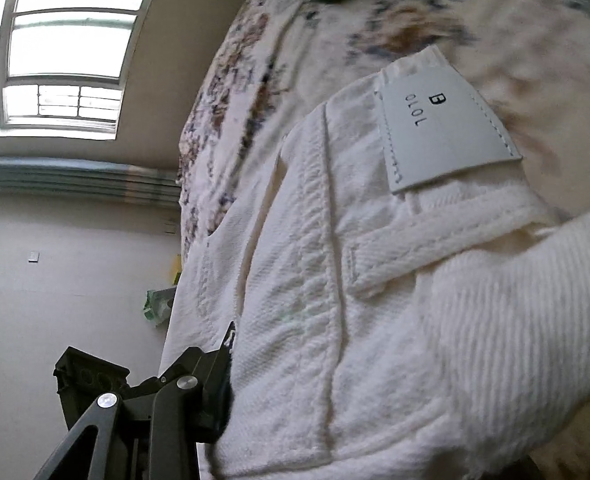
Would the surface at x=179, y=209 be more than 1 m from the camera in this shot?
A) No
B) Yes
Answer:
B
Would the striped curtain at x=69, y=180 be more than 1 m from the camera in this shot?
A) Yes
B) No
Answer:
A
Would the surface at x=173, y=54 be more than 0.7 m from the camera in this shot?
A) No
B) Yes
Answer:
B
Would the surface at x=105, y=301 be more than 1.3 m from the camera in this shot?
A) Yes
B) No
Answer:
A
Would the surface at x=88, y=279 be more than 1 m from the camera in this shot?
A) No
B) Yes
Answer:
B
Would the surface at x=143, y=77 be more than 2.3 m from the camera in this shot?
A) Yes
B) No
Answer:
B
